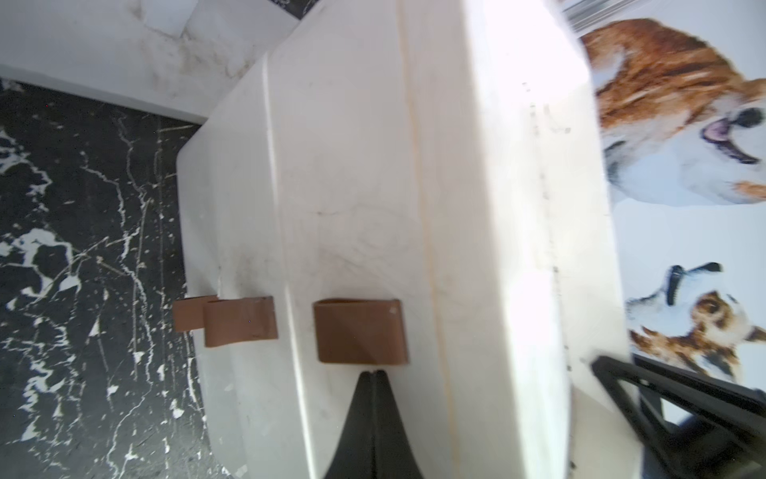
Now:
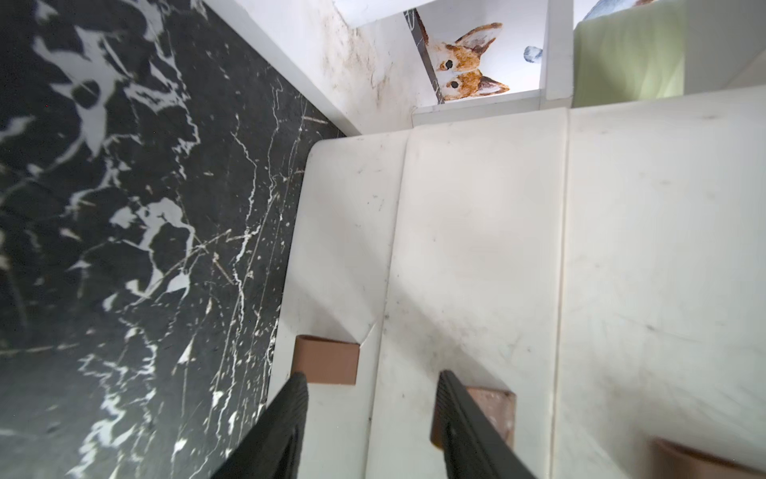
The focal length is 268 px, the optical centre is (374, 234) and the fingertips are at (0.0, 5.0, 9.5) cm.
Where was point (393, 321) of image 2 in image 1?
[223, 269]
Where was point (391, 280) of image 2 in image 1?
[217, 240]
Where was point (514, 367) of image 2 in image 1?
[269, 276]
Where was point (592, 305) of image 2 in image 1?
[293, 210]
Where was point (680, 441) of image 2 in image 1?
[340, 295]
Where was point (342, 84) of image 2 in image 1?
[183, 89]
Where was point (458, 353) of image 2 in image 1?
[249, 279]
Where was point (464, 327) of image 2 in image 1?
[248, 257]
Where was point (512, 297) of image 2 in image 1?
[261, 223]
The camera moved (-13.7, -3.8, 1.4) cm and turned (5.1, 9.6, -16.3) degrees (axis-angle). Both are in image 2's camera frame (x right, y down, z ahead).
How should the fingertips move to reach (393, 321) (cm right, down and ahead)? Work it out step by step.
Match in image 1: (223, 269)
Lens distortion: small
Corrected for the turn = (223, 269) rotated by (-5.1, -9.6, 16.3) degrees = (148, 242)
Disparity in x = 148 - 393 = -245 px
Pixels from centre = 148 - 374 = -226 px
Depth = (focal length × move right - pixels from centre × move ahead) / disparity = (268 × (-13.7) - (-226) × 1.4) / (-245) = (-3671.6 - (-316.4)) / (-245) = -3355.2 / (-245) = 13.7 cm
Right of the camera ≈ 1.0 cm
Down from the camera ≈ 4.2 cm
From the fingertips = (right, down, depth) - fingertips = (1.0, 4.2, 13.7) - (0.0, 5.0, 9.5) = (1.0, -0.8, 4.2) cm
Would closing now pinch that exact spot? no
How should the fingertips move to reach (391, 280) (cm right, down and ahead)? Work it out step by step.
Match in image 1: (217, 240)
Lens distortion: small
Corrected for the turn = (217, 240) rotated by (-5.1, -9.6, 16.3) degrees = (152, 209)
Disparity in x = 152 - 391 = -239 px
Pixels from centre = 152 - 374 = -222 px
Depth = (focal length × move right - pixels from centre × move ahead) / disparity = (268 × (-13.7) - (-222) × 1.4) / (-239) = (-3671.6 - (-310.8)) / (-239) = -3360.8 / (-239) = 14.1 cm
Right of the camera = (x - centre x) × depth / focal length = (391 - 374) × 14.1 / 268 = 0.9 cm
Down from the camera = (y - centre y) × depth / focal length = (280 - 234) × 14.1 / 268 = 2.4 cm
From the fingertips = (right, down, depth) - fingertips = (0.9, 2.4, 14.1) - (0.0, 5.0, 9.5) = (0.9, -2.6, 4.6) cm
Would closing now pinch that exact spot? no
